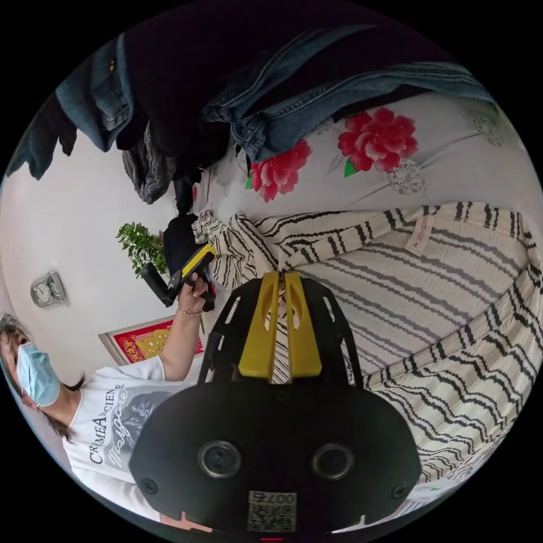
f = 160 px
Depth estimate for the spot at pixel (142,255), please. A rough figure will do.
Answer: about 27 inches
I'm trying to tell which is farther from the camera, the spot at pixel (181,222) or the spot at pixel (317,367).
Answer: the spot at pixel (181,222)
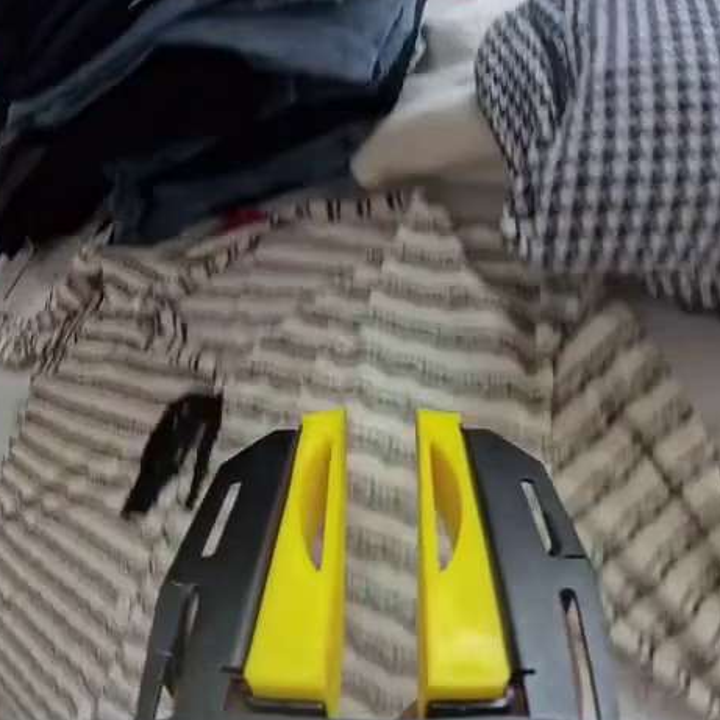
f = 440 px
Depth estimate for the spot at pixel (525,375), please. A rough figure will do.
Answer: about 10 inches
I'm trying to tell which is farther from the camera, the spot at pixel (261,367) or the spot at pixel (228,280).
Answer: the spot at pixel (228,280)
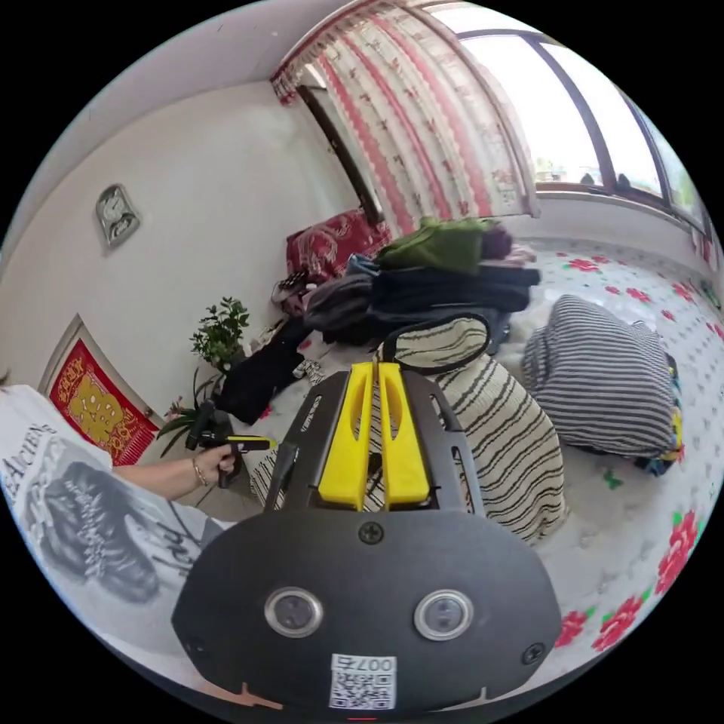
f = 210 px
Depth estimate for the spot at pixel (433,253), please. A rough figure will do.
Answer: about 14 inches
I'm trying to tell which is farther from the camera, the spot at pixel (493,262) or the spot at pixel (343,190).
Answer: the spot at pixel (343,190)
